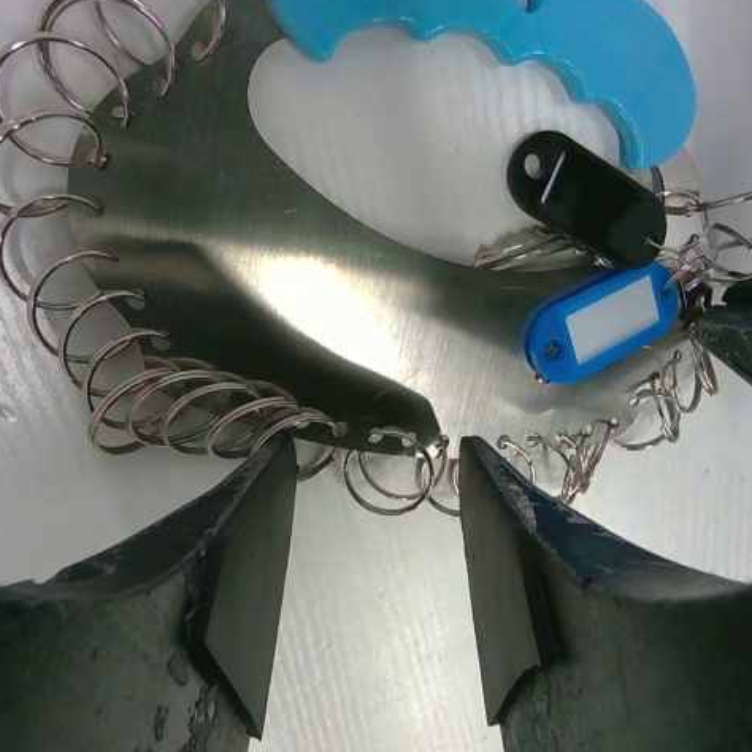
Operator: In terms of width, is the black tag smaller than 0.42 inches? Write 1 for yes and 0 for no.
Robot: 0
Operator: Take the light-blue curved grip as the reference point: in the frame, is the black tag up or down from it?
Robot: down
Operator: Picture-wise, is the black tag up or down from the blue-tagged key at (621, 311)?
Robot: up
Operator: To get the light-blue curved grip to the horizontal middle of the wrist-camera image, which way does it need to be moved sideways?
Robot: left
